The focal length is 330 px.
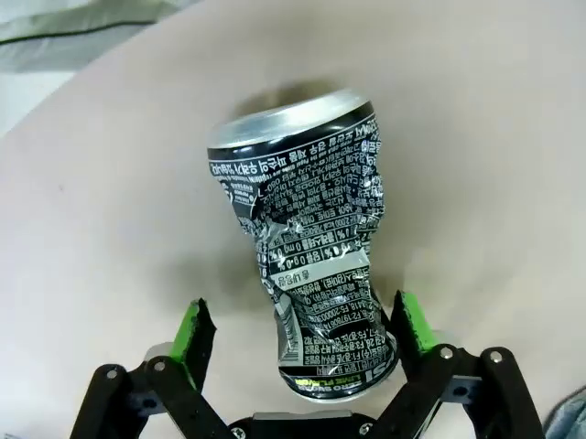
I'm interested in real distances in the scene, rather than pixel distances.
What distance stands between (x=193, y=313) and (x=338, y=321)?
0.062 m

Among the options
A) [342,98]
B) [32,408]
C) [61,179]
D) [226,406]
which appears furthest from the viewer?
[32,408]

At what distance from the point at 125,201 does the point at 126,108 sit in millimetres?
42

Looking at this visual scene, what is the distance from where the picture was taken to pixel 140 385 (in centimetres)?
9.5

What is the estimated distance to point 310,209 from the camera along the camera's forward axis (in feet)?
0.315

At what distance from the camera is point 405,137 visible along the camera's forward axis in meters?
0.119

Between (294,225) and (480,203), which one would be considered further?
(480,203)

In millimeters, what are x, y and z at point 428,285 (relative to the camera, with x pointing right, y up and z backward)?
(61, -27, -143)

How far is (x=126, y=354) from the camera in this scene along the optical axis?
174 millimetres

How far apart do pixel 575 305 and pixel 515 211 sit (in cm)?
8.9

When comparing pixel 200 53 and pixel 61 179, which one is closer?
pixel 200 53

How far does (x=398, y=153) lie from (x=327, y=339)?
0.074 meters

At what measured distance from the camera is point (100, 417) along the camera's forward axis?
0.243 ft

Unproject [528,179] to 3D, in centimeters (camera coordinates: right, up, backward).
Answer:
(10.4, 2.0, -12.0)

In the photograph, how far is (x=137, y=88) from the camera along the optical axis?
117mm

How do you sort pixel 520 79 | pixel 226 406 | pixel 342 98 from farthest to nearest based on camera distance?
1. pixel 226 406
2. pixel 520 79
3. pixel 342 98

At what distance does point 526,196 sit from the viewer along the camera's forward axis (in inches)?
4.85

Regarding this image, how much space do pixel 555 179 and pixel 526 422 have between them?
0.359 feet

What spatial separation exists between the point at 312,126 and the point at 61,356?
0.759ft

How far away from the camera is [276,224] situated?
0.321ft

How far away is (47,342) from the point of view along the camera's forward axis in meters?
0.181

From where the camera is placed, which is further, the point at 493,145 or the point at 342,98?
the point at 493,145

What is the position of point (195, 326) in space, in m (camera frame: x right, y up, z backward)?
(-0.038, -0.040, -0.124)
